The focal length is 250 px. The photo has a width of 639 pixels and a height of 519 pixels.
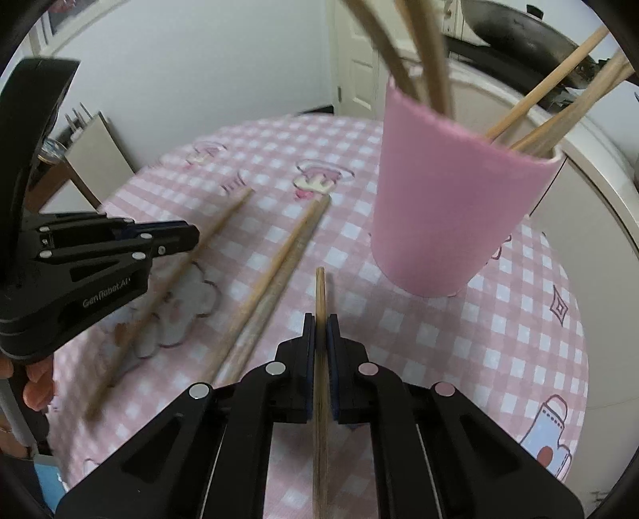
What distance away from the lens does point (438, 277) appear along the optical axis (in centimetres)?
12.2

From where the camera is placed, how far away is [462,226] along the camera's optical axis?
85 mm

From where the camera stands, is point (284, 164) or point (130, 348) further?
point (284, 164)

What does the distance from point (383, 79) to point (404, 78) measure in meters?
0.436

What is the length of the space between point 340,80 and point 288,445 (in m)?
1.667

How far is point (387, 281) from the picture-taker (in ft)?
0.494

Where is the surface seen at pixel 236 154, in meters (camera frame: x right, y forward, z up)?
(-0.088, 0.238, 0.114)

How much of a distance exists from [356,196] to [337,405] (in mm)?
156

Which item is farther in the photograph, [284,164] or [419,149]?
[284,164]

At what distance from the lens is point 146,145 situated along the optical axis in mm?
1079

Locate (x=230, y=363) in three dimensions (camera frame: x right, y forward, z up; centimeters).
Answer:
(-5.2, 13.0, -6.1)

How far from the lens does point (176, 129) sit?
1.119 metres

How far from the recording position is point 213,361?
0.131 m

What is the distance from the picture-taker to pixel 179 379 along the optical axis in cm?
12.5

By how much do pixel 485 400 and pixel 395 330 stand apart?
75 mm

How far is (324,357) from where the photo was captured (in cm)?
11.6

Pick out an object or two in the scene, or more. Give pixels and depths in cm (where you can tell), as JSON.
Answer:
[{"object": "pink cup", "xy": [451, 199], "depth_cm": 7.7}, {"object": "dark pan", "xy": [519, 36]}]

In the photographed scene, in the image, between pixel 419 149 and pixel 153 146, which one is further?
pixel 153 146
